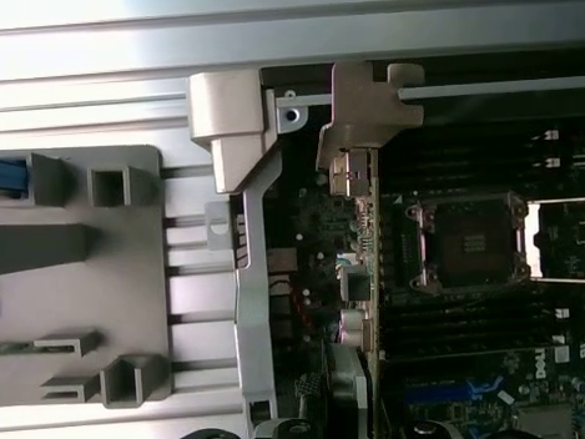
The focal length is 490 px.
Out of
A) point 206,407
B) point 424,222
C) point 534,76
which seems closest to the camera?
point 534,76

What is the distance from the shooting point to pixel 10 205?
373mm

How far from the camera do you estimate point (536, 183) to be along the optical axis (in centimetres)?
37.3

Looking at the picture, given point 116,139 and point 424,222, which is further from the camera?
point 116,139

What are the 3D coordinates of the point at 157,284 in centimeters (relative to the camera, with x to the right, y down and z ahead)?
(-10.9, 5.3, 40.4)

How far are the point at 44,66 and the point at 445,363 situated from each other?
15.84 inches

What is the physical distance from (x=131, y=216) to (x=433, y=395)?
0.281 meters

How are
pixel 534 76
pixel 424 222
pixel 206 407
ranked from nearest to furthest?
pixel 534 76 < pixel 424 222 < pixel 206 407

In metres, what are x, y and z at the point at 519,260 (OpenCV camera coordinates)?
(0.177, 0.031, 0.370)

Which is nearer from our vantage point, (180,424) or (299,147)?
(299,147)

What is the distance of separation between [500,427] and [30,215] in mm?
416

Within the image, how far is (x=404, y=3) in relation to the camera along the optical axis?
39.9cm

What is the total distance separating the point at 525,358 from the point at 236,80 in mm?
310

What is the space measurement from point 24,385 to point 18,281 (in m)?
0.086

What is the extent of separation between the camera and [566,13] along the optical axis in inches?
15.38

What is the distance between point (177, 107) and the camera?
0.409 meters

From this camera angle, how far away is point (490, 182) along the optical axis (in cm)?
37.4

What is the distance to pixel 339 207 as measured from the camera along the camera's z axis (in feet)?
1.249

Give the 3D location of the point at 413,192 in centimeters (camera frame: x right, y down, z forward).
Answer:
(9.4, -2.1, 37.8)

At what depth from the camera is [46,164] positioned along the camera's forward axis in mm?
385

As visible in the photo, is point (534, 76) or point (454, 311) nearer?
point (534, 76)

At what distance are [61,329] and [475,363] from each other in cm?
33.6

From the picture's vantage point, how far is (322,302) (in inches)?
14.94
